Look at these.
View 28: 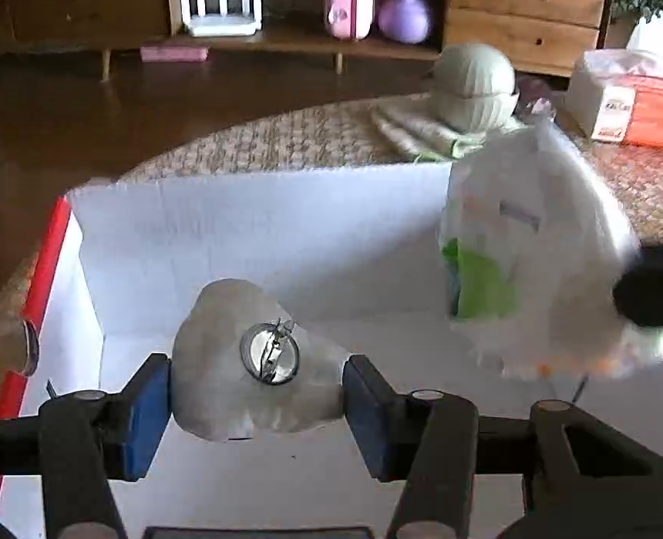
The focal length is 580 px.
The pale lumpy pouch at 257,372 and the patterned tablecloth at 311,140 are 44.2 cm apart.
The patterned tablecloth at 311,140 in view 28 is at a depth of 54.5 cm.
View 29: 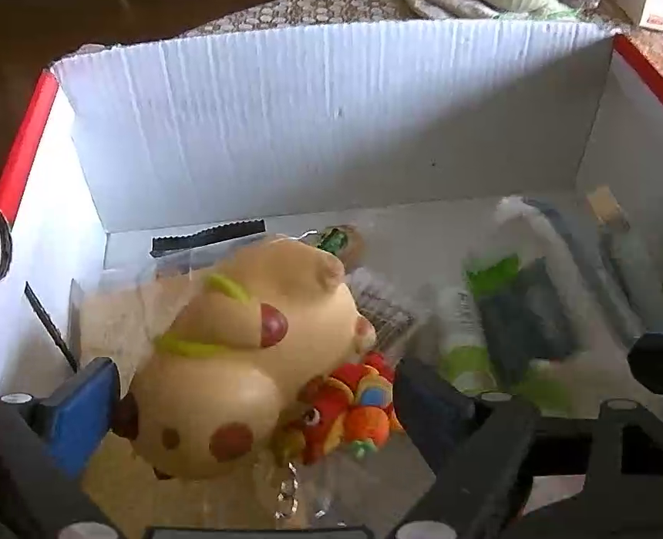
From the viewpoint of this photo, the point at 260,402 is 13.4 cm away.
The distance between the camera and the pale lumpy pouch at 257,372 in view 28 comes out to 12.7 cm.
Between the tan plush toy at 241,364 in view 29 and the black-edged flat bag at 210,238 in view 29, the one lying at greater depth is the black-edged flat bag.
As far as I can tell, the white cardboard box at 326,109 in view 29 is 26.3 cm from the camera.
